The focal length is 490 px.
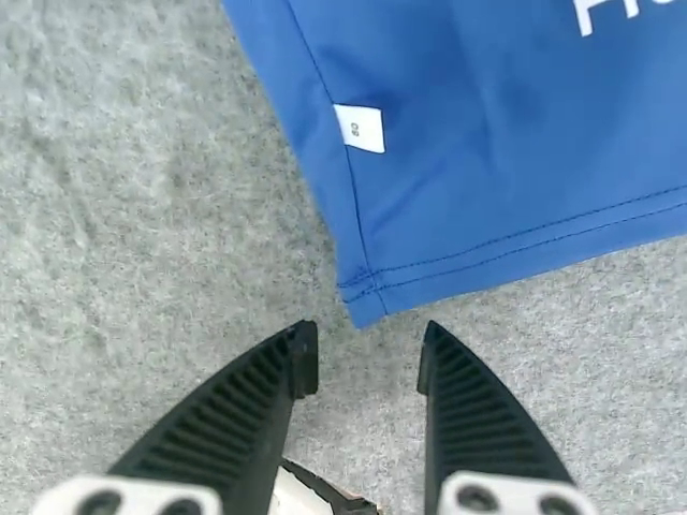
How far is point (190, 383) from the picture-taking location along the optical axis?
23.6 centimetres

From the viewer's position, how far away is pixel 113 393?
9.48 inches

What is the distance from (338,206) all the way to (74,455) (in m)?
0.207

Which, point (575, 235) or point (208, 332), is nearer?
point (575, 235)

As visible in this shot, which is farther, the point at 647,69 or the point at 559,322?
the point at 559,322

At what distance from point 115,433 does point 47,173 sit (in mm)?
136

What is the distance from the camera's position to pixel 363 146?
0.518ft

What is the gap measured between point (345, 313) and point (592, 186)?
0.110 metres

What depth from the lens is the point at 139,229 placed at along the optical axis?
0.205m

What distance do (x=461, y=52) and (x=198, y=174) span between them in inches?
4.26

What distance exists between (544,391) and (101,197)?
0.216 m

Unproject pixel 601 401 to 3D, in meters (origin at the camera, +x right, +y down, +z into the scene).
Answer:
(0.125, 0.071, 0.233)

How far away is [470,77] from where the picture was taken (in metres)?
0.152

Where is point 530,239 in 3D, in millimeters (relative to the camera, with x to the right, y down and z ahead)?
(69, -5, 175)

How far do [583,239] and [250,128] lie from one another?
0.422 ft

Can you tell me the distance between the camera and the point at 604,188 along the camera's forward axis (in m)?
0.166

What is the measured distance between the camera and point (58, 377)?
238 mm

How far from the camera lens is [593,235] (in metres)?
0.173

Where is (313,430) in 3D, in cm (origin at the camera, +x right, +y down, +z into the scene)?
(-1.2, 8.9, 24.5)

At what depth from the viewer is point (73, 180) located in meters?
0.198

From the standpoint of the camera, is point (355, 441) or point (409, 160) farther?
point (355, 441)
